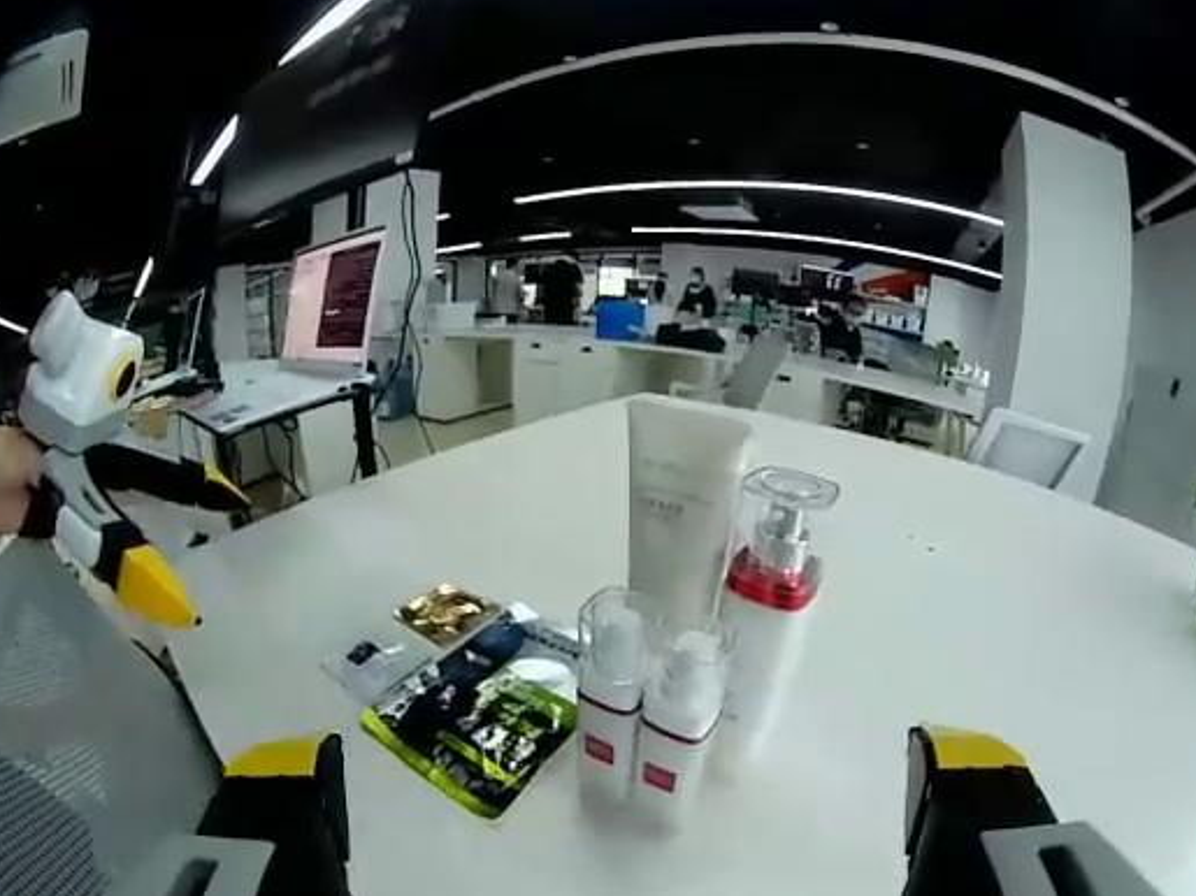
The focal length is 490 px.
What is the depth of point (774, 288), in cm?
485.4
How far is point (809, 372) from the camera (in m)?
2.253
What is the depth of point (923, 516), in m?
0.607
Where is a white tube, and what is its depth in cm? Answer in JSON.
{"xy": [688, 511], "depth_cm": 21.8}
